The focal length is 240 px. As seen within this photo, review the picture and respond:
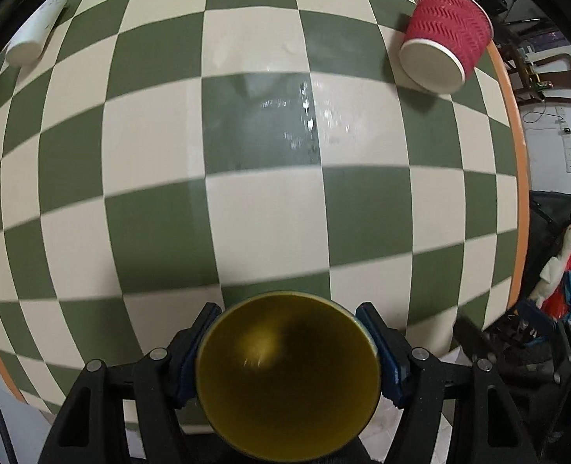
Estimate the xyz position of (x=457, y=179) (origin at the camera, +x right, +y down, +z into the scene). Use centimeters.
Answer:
(17.3, -5.5, 19.2)

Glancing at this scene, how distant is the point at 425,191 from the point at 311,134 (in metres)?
0.113

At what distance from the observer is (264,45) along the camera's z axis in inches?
5.68

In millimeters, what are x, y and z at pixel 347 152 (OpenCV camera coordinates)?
(45, -59, 167)

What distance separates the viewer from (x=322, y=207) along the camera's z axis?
169 millimetres

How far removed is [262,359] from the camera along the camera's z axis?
9.9cm

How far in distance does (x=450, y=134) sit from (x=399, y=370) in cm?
22.9

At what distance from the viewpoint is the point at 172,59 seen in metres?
0.133

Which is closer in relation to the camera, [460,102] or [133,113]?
[133,113]

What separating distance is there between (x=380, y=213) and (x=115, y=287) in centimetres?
21.4

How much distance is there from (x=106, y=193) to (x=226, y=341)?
0.455 feet

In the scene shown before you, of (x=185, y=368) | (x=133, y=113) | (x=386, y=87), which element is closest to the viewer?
(x=185, y=368)

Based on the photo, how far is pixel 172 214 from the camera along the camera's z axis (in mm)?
150

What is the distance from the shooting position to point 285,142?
15.8cm

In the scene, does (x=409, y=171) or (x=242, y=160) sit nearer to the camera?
(x=242, y=160)

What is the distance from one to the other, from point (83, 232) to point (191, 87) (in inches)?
5.33

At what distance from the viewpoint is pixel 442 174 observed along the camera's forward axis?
0.615 ft

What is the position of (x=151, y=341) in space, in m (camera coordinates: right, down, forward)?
(-0.107, 0.086, 0.156)

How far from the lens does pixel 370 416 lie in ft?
0.195

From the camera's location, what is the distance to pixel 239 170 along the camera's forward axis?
155 millimetres

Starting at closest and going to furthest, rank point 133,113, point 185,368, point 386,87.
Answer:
point 185,368 < point 133,113 < point 386,87

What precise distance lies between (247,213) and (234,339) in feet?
0.291

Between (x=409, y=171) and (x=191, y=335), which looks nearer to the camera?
(x=191, y=335)
